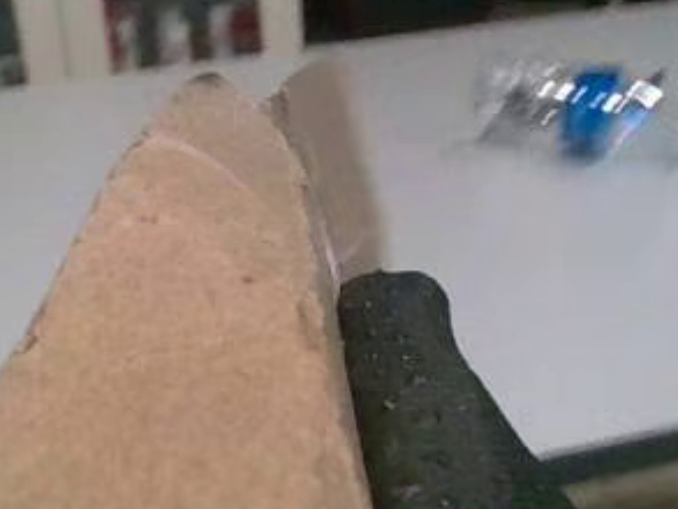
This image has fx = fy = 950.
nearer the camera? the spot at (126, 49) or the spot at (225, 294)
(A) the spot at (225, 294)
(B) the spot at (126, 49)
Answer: (A) the spot at (225, 294)
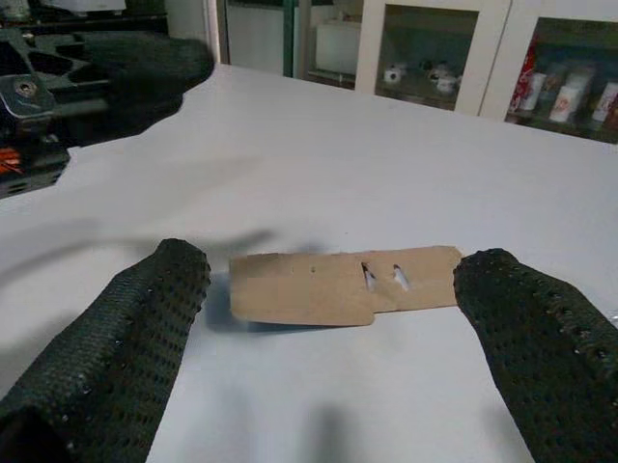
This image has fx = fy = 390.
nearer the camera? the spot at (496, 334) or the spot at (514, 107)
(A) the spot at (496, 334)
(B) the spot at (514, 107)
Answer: (A) the spot at (496, 334)
